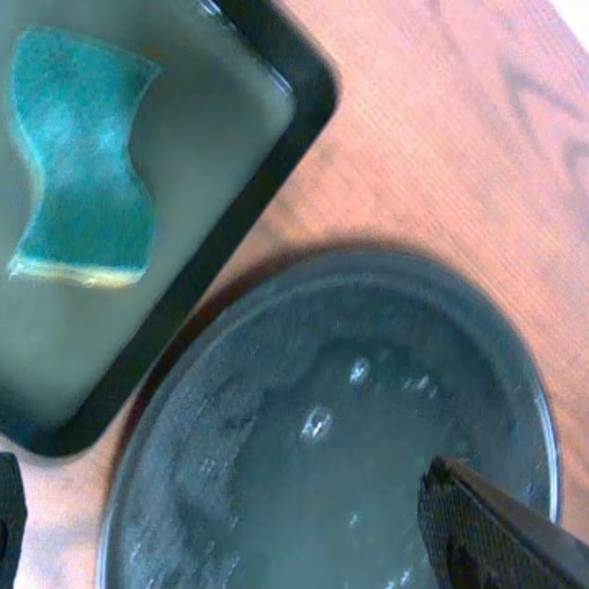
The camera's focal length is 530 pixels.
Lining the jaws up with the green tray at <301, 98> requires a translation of 0.051 meters right and 0.036 meters up.
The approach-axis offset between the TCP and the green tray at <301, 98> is 0.291 meters.
